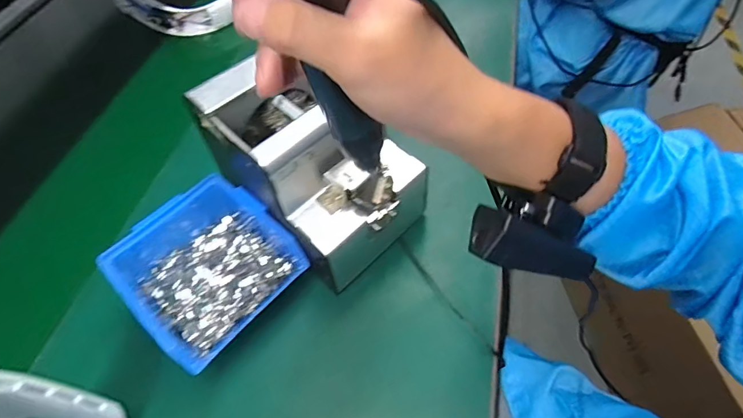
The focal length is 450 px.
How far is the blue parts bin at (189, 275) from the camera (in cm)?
40.8
